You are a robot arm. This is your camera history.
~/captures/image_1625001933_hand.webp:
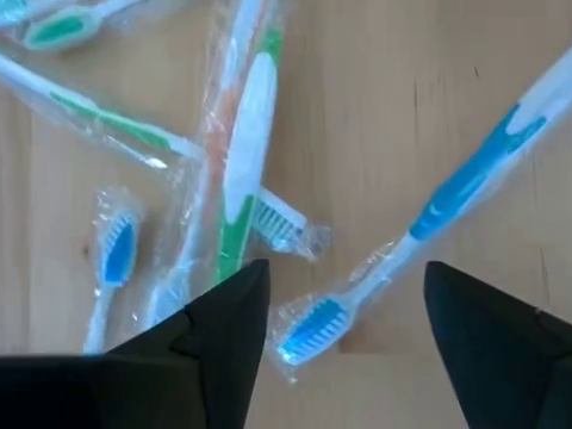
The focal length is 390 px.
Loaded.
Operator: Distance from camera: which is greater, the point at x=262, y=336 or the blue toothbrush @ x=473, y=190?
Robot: The blue toothbrush @ x=473, y=190.
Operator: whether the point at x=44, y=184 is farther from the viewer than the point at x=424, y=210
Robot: Yes.
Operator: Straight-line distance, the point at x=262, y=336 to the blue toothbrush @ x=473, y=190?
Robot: Roughly 0.093 meters.
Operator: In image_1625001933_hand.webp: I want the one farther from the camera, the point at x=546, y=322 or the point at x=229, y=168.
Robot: The point at x=229, y=168.
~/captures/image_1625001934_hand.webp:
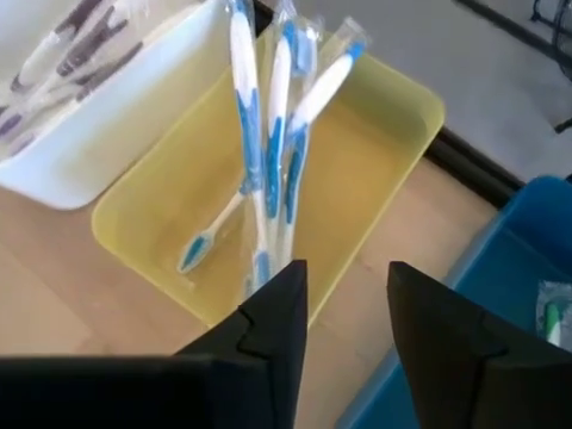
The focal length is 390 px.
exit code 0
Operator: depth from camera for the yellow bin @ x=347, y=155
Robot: Roughly 0.291 meters.
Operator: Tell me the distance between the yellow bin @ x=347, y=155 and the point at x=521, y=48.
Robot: Roughly 1.497 meters.
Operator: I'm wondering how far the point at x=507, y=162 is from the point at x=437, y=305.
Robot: Roughly 1.365 meters.
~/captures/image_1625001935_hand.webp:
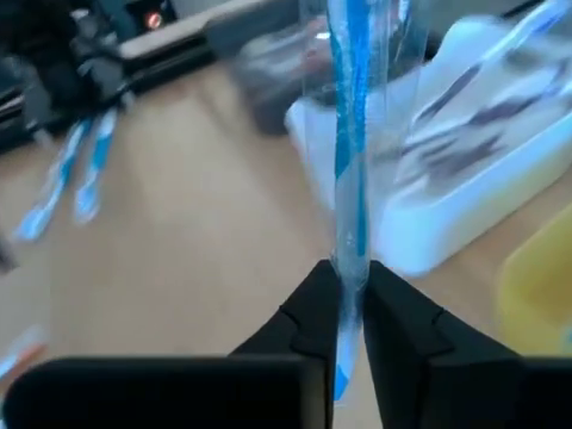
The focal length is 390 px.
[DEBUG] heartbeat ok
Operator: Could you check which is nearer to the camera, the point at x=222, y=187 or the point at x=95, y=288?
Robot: The point at x=95, y=288.
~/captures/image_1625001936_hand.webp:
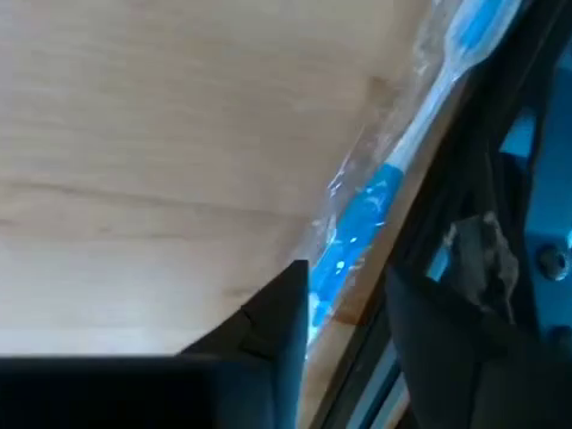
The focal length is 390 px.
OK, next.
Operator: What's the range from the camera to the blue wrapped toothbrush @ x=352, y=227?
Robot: Roughly 0.127 meters.
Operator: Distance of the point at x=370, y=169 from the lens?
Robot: Roughly 0.119 meters.
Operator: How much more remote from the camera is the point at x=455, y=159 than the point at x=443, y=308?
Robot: Roughly 0.043 meters.
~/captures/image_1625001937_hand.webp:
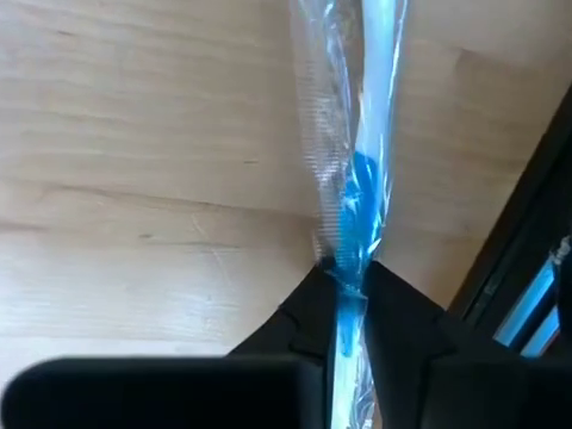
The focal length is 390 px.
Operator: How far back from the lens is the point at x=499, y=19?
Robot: Roughly 0.078 meters.
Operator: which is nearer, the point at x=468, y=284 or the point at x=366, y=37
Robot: The point at x=366, y=37.
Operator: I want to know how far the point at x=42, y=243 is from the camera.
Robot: Roughly 0.094 meters.
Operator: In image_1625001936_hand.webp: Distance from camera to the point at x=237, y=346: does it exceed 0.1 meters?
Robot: No.
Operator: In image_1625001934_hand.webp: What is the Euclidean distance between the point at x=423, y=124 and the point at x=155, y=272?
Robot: Roughly 0.199 meters.
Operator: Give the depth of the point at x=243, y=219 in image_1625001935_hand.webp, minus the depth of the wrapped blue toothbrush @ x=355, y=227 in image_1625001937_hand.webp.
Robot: 0.233 meters.
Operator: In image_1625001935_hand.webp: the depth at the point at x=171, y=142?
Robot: Roughly 0.429 meters.
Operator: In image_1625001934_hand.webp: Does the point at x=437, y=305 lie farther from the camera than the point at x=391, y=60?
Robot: No.
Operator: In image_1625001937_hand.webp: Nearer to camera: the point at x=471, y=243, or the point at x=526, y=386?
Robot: The point at x=526, y=386.
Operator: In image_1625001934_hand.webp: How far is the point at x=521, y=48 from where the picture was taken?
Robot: Roughly 1.383 meters.
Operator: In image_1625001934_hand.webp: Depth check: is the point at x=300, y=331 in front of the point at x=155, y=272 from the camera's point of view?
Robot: Yes.
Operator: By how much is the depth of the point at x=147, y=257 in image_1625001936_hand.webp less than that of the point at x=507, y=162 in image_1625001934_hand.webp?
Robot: 1.111 meters.
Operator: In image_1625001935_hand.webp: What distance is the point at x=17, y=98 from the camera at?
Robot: Roughly 0.536 meters.
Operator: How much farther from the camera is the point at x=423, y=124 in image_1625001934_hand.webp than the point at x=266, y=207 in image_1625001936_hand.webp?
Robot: 0.131 meters.
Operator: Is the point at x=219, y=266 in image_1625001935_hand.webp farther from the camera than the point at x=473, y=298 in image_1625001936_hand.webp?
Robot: Yes.
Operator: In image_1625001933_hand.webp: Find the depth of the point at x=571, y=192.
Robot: Roughly 0.132 meters.
